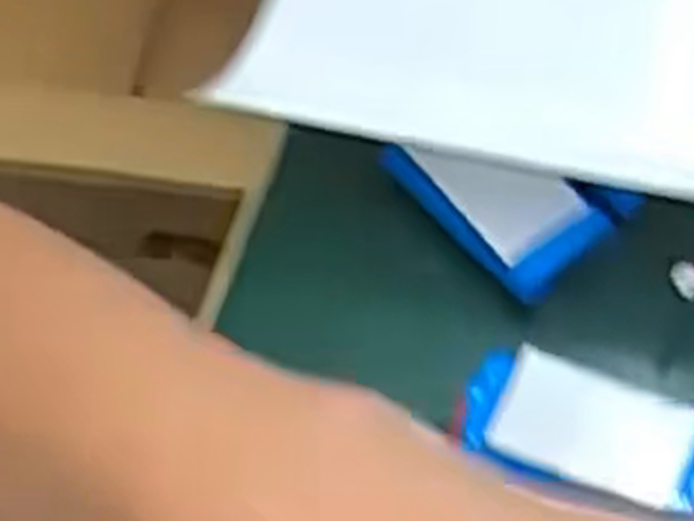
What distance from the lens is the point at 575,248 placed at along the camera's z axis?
398mm

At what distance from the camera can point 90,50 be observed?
982 mm

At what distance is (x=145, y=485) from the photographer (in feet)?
0.935

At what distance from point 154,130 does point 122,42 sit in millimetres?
269

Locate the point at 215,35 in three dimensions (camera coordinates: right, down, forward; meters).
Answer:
(-0.086, -0.151, 0.961)

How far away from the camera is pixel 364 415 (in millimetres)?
284

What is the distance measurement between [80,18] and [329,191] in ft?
1.947

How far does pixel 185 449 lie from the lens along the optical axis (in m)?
0.289

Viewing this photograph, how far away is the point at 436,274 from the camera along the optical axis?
412 millimetres

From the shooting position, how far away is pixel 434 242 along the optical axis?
0.410 m

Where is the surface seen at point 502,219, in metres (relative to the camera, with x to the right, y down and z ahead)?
(0.043, -0.011, 0.389)

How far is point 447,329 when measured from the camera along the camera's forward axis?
1.348 ft

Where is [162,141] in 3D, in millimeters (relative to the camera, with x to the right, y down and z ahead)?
(-91, -59, 717)

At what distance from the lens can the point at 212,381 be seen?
0.301 m
